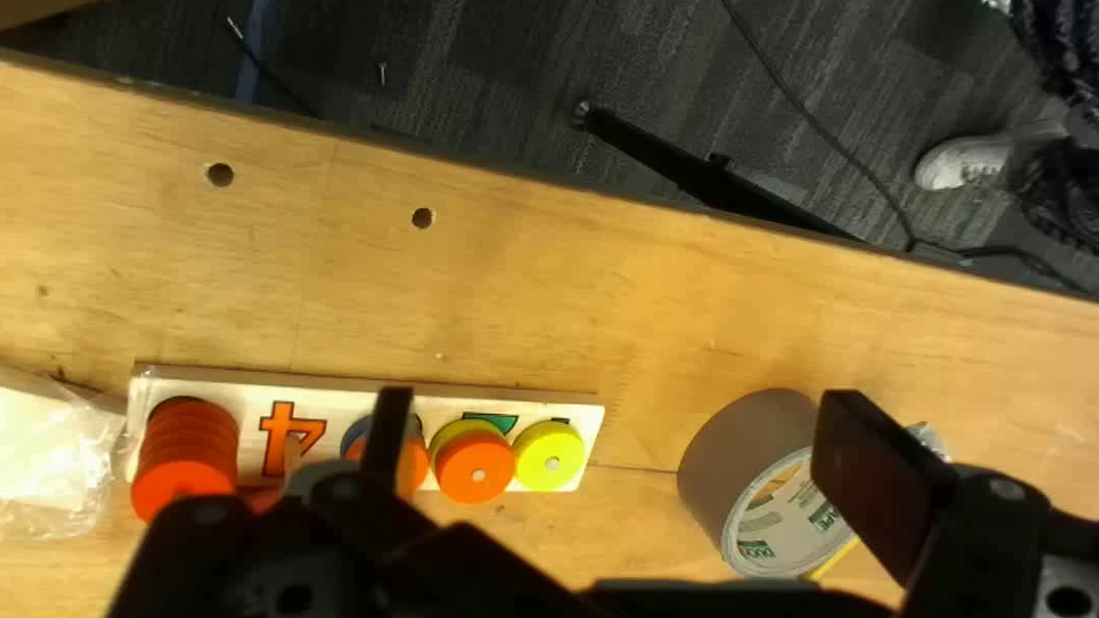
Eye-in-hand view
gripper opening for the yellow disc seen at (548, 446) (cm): 3.5
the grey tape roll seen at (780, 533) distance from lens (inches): 17.0
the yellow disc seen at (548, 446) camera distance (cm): 36.0
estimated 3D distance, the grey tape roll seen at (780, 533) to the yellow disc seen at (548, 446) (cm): 16.9
